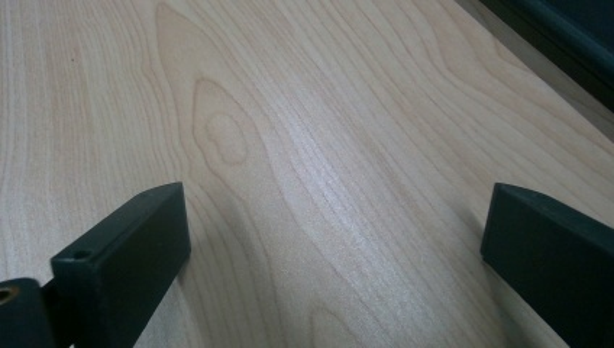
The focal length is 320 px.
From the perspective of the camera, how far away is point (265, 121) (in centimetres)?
12.4

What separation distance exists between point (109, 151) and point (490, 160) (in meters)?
0.142

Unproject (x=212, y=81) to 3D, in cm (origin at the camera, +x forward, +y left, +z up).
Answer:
(13.4, 4.0, 3.9)

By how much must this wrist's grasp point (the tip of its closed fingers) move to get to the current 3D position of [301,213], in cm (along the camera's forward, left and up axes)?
(-0.7, 1.0, -0.7)

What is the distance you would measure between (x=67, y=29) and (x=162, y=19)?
4.7 cm

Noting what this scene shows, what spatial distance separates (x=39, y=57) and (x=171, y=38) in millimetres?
60

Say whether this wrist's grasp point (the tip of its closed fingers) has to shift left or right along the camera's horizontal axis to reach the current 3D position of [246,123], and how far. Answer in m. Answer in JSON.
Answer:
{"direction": "left", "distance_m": 0.032}

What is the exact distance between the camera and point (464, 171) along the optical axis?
11.3cm

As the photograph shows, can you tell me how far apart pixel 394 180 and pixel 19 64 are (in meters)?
0.172

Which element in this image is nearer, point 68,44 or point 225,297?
point 225,297

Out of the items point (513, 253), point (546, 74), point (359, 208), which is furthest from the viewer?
point (546, 74)

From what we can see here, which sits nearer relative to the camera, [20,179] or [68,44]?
[20,179]

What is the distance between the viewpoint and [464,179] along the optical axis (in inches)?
4.38

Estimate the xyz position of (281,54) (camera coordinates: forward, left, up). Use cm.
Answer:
(14.0, 1.1, 5.3)

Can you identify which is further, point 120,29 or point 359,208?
point 120,29

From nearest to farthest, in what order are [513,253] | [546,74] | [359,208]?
[513,253]
[359,208]
[546,74]

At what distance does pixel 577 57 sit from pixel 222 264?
154 millimetres

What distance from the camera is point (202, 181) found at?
0.111 metres

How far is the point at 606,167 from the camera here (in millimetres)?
112

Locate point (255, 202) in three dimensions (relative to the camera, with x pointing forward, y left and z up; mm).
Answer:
(108, 17, -10)

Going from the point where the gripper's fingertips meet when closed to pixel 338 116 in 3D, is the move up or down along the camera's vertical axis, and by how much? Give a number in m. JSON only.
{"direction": "up", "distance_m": 0.029}

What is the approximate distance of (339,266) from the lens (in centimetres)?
9.7

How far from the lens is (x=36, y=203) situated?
109 millimetres

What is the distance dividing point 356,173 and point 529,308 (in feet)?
0.203

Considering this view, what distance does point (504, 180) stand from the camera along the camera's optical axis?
111 millimetres

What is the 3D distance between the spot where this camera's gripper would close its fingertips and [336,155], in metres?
0.014

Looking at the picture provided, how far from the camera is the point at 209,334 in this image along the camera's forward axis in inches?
3.48
